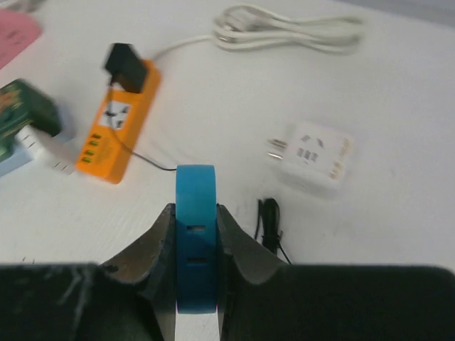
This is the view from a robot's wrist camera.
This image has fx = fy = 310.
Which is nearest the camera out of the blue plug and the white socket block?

Of the blue plug and the white socket block, the camera is closer to the blue plug.

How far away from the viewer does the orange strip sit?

The orange strip has a depth from the camera of 361 millimeters.

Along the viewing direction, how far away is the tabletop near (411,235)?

The camera depth at the tabletop is 291 millimeters.

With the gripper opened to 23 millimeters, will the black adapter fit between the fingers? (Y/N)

N

